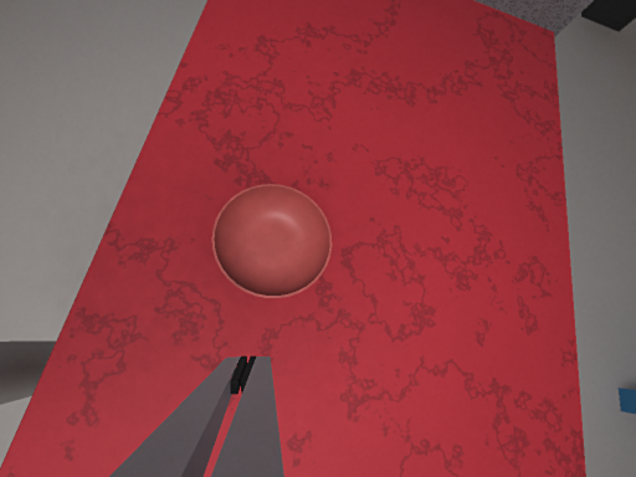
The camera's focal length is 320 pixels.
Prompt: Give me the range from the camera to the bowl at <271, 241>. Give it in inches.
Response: 17.5 in

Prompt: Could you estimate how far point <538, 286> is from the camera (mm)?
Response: 520 mm

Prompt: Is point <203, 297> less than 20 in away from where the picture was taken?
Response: yes

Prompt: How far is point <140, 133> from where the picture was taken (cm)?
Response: 132.7 cm

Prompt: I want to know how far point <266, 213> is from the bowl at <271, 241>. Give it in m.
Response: 0.041 m

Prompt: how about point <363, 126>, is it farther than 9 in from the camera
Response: yes

